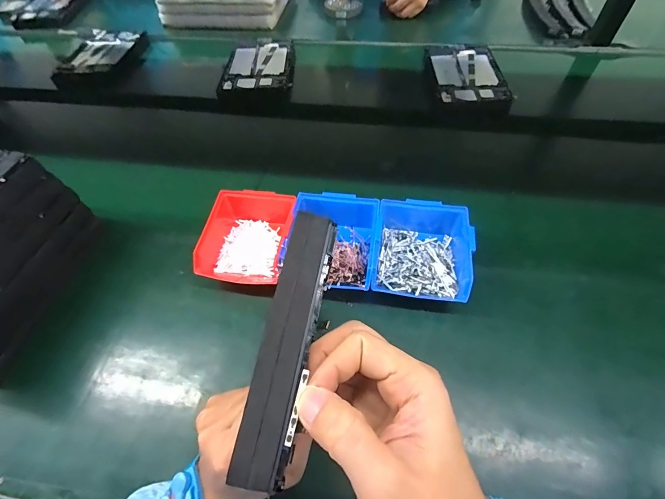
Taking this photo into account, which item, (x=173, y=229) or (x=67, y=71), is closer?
(x=173, y=229)

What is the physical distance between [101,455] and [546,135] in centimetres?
110.6

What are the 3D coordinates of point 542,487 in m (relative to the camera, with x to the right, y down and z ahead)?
(0.214, 0.242, 0.345)

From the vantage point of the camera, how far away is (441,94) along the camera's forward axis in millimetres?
716

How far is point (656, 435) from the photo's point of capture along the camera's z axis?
0.364m

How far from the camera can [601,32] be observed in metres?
0.814

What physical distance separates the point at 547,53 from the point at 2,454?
4.161 feet

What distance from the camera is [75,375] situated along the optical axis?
42.7 centimetres

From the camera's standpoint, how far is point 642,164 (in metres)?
0.739

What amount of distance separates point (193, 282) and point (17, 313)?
8.36 inches

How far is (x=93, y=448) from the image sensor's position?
1.257 feet

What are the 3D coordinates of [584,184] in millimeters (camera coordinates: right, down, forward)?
(626, -161, 842)

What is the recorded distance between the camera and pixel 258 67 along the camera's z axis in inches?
32.64

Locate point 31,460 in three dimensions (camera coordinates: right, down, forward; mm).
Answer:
(-338, 237, 381)

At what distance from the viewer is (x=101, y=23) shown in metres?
1.162

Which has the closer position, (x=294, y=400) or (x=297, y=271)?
(x=294, y=400)

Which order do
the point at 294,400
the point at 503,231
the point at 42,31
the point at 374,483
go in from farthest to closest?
the point at 42,31 → the point at 503,231 → the point at 294,400 → the point at 374,483

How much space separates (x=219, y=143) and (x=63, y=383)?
2.103 ft

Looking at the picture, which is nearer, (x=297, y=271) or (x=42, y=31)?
(x=297, y=271)

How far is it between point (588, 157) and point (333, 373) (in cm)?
94.5

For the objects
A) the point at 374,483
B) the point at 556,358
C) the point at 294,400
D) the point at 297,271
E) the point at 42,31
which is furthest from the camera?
the point at 42,31

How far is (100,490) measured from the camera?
360 millimetres

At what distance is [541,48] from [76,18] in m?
1.414
